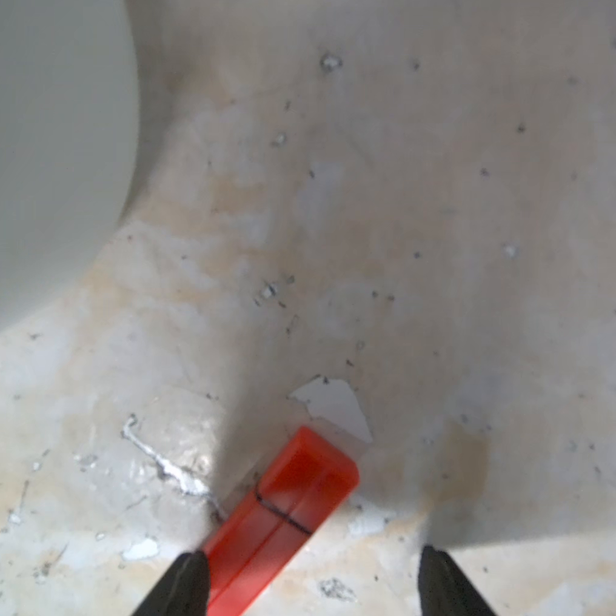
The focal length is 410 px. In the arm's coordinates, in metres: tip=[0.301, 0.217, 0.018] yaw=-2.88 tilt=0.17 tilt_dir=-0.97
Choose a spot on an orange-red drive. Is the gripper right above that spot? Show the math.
Orange-red drive: at (309, 481)
Spot straight below the gripper: (300, 546)
Error right in the image ≈ 0.003 m
Error up in the image ≈ 0.023 m
Image right, in the arm's axes = (cos(yaw), sin(yaw)) = (cos(-2.88), sin(-2.88)) = (-0.966, -0.259)
Image up, in the arm's axes = (-sin(yaw), cos(yaw)) = (0.259, -0.966)
Move = error right · image right + error up · image up = 0.003 · (-0.966, -0.259) + 0.023 · (0.259, -0.966) = (0.003, -0.023) m
New position = tip + move = (0.301, 0.217) + (0.003, -0.023) = (0.304, 0.194) m
Distance to move = √(0.003² + (-0.023)²) = 0.023 m
Lined up (within 0.02 m)? 0.023 ≥ 0.02, so no
